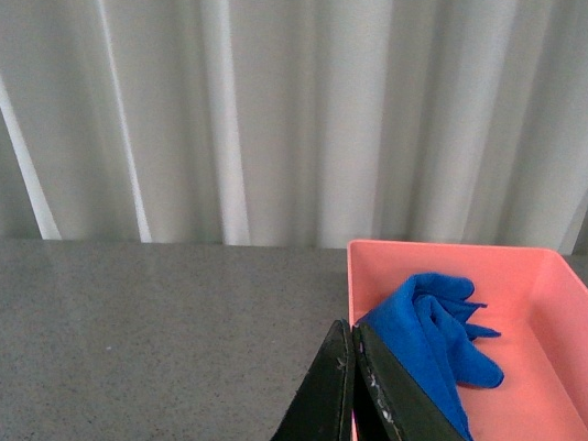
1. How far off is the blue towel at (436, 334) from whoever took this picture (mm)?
417mm
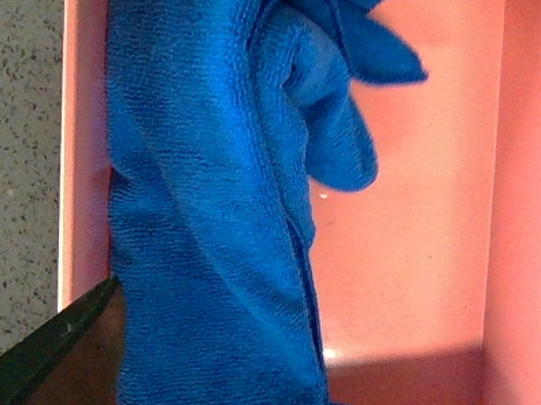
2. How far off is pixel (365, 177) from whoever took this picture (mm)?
282mm
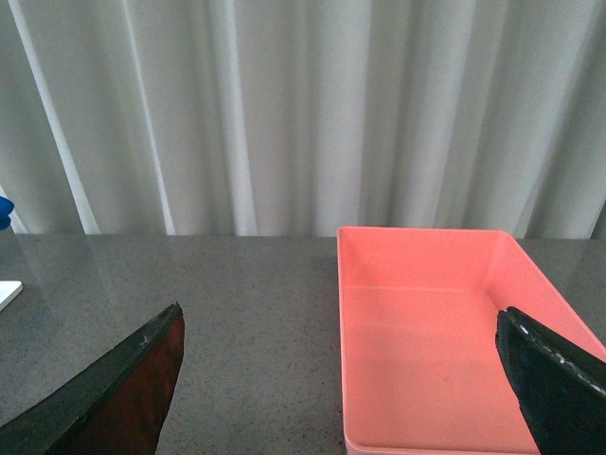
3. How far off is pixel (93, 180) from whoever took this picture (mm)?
703mm
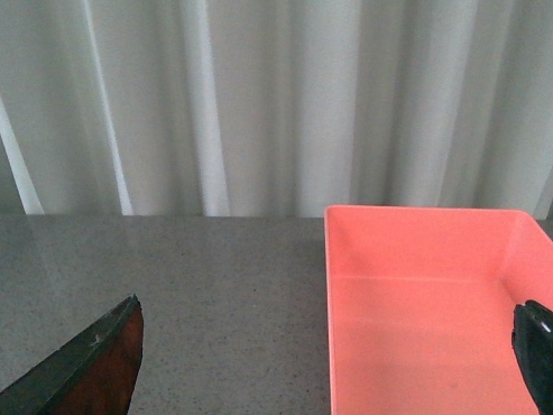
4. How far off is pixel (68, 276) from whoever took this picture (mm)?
610mm
